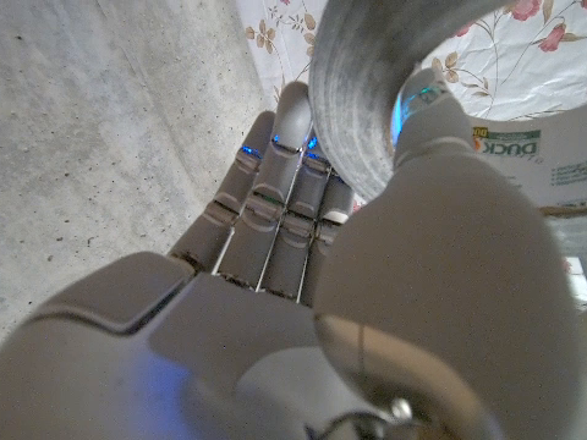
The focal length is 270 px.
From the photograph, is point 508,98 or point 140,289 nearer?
point 140,289

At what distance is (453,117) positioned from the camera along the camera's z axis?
0.256ft

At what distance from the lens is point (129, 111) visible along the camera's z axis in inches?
17.45

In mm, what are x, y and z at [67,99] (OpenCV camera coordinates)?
(-327, -161, 379)

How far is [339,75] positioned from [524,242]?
6.1 centimetres

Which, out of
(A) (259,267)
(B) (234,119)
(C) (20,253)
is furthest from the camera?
(B) (234,119)

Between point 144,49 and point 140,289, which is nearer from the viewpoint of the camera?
point 140,289

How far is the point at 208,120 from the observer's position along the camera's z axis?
572 millimetres

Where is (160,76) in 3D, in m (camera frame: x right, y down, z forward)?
(-0.237, -0.236, 0.477)

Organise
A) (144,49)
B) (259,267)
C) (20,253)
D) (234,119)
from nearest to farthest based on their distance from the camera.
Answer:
(259,267) < (20,253) < (144,49) < (234,119)

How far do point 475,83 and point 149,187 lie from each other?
21.02 inches

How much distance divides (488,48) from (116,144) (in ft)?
1.78

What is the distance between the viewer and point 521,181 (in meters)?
0.11

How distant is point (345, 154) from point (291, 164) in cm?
2.5

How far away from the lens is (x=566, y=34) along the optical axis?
31.1cm

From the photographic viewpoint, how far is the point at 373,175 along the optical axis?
11.3 cm

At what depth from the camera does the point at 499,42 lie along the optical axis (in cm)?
34.1

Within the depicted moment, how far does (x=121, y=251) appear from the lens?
1.548 ft

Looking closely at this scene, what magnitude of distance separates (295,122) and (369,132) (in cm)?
3.3

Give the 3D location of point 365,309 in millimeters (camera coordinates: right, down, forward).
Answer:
(13, 15, 51)

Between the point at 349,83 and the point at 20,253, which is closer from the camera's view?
the point at 349,83

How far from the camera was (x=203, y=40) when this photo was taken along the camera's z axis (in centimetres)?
53.2
